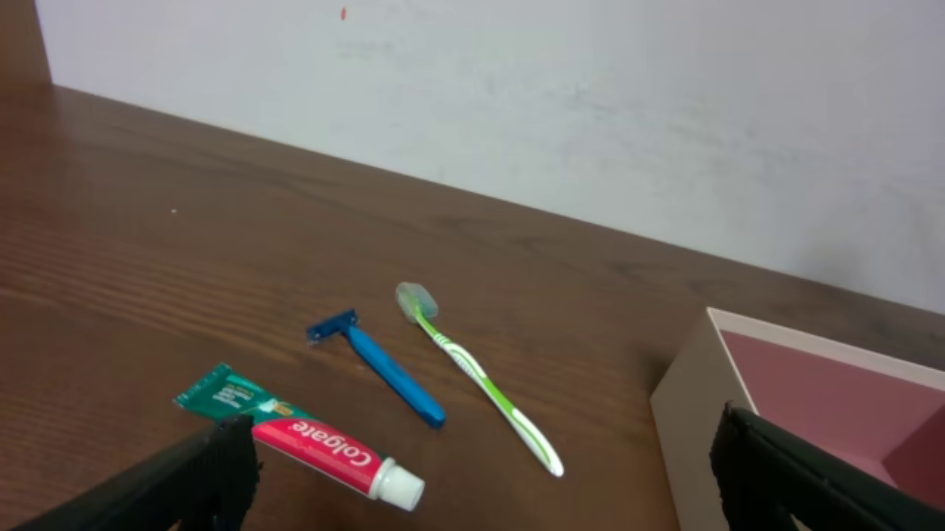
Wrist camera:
- Can you tell me the distance from the gripper's fingers to the green toothbrush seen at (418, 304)? Report lengths in cm. Answer in JSON.
- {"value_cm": 29.1}
- Is the toothpaste tube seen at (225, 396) inside 50 cm of the manipulator's finger tips? Answer in JSON.
- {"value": true}
- Determine whether the blue razor is within 70 cm of the end-effector fingertips. Answer in JSON.
- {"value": true}
